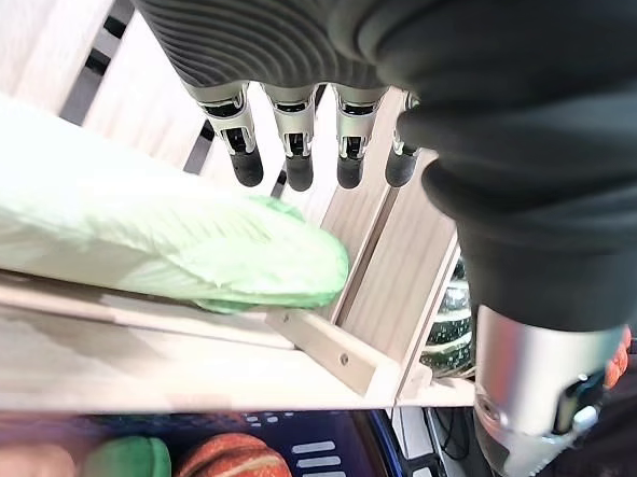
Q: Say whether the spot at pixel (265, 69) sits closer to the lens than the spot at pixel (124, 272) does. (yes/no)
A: yes
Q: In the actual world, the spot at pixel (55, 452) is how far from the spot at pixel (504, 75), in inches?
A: 14.6 inches
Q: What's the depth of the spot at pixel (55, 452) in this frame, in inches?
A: 10.3 inches
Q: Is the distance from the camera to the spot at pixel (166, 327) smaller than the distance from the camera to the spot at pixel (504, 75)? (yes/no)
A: no
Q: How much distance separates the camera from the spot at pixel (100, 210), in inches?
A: 6.1 inches
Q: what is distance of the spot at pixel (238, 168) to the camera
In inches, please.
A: 6.2 inches
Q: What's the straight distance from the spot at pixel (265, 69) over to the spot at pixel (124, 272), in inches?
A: 5.3 inches
